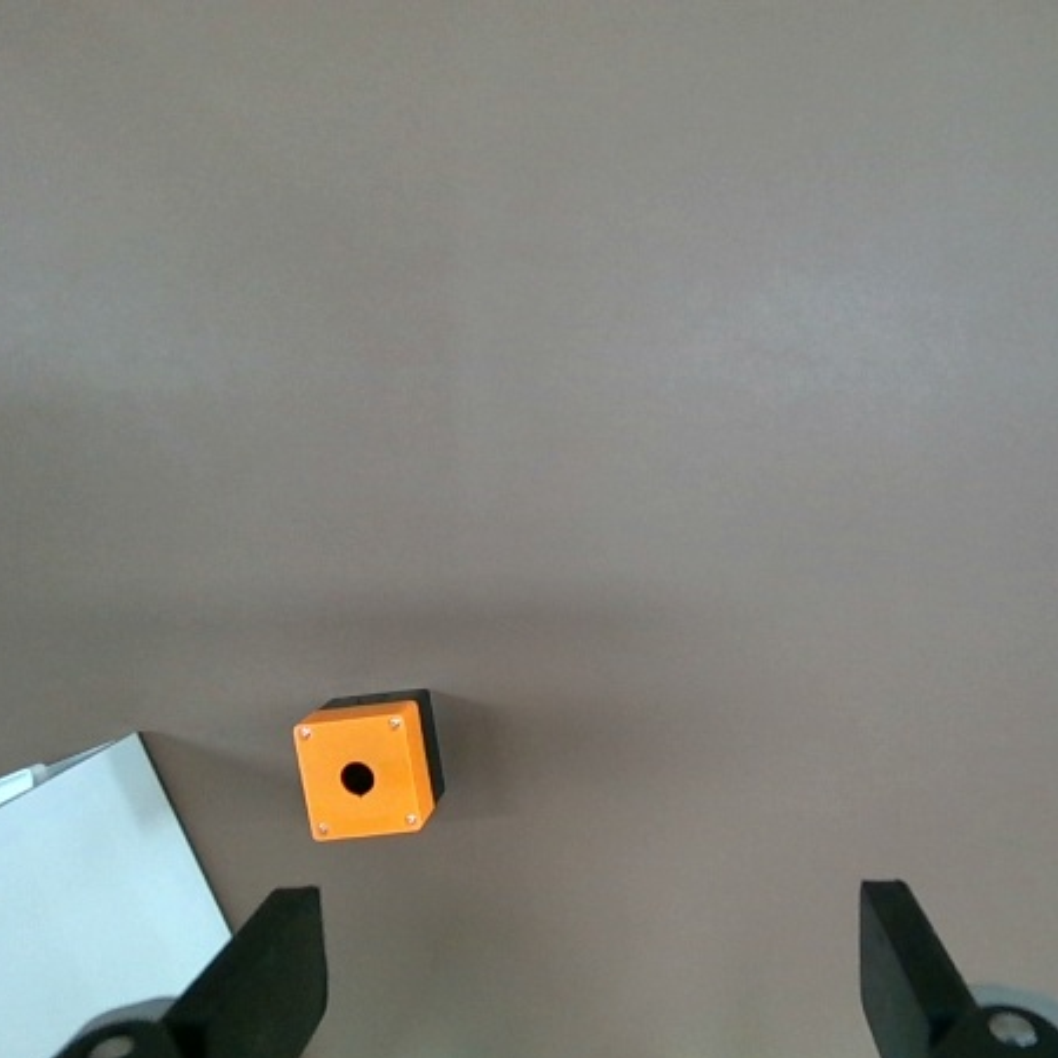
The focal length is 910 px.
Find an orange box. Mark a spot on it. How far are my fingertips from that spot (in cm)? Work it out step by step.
Where the fingertips would meet: at (592, 899), depth ≈ 16.4 cm
Orange box: at (367, 751), depth ≈ 56.4 cm
Ahead = object depth - fingertip depth = 56.4 - 16.4 = 40.0 cm
Right of the fingertips ≈ -16.6 cm
Down from the fingertips ≈ 5.4 cm
Total distance = √(ahead² + right² + down²) = √(40.0² + (-16.6)² + 5.4²) = 43.6 cm
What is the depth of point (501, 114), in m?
0.57
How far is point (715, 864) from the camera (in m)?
0.64
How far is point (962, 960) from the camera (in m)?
0.64
